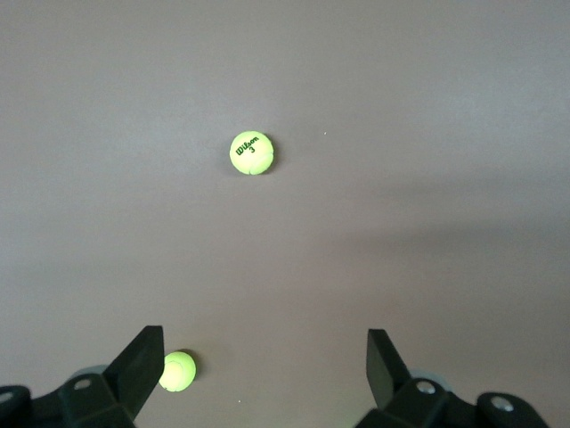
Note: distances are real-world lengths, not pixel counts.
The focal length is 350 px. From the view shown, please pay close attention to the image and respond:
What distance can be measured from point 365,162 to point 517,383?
1.611 ft

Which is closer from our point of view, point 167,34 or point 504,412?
point 504,412

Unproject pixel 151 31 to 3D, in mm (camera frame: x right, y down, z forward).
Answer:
(-222, -304, 559)

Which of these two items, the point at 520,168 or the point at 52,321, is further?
the point at 52,321

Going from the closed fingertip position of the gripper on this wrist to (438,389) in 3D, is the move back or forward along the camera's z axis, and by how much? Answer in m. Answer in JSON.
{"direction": "back", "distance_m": 0.063}

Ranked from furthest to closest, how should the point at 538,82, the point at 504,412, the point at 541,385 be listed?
the point at 541,385
the point at 538,82
the point at 504,412

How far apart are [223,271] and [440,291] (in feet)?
1.268

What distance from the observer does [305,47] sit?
21.62 inches

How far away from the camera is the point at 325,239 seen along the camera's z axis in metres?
0.601

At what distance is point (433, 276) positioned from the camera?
600mm

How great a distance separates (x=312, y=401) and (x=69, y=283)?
51.4 centimetres

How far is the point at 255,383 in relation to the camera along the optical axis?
0.659 meters

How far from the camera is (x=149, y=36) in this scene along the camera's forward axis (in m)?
0.561

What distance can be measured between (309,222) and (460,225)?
0.255m

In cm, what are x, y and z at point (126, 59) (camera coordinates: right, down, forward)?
(-26.9, -26.4, 57.0)

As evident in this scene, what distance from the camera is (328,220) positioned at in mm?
595

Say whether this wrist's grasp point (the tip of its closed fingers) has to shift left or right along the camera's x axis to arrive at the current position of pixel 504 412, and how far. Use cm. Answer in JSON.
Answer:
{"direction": "right", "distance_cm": 6.8}

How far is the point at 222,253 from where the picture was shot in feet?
2.026

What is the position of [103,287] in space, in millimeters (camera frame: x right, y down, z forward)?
(-346, 131, 644)

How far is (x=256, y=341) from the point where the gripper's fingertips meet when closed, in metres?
0.510

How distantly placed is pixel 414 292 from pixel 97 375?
22.60 inches

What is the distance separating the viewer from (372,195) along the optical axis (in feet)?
1.912

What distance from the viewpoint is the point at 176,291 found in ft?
2.086

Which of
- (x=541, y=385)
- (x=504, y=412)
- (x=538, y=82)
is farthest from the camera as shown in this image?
(x=541, y=385)

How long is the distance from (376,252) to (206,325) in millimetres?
340

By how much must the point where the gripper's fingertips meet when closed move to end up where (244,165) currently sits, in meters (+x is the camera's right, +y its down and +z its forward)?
(-0.056, -0.143, 0.367)

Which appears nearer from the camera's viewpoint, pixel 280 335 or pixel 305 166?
pixel 305 166
